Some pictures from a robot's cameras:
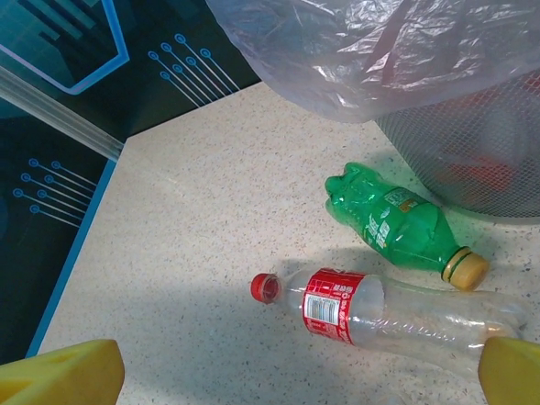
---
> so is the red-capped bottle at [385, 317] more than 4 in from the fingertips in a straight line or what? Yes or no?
yes
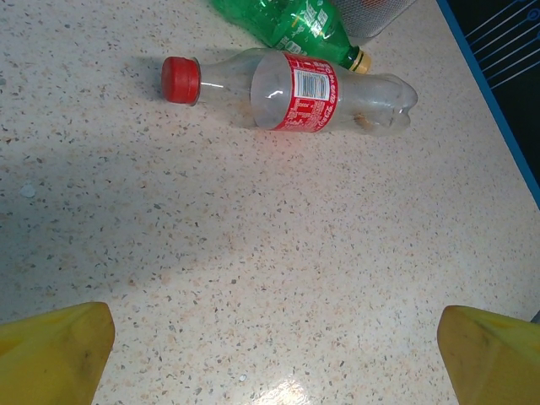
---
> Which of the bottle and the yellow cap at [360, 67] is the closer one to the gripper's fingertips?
the bottle
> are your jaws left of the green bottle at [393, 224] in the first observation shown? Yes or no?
yes
